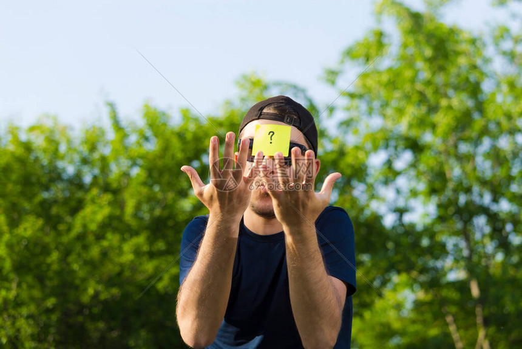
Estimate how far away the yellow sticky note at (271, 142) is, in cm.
273.4
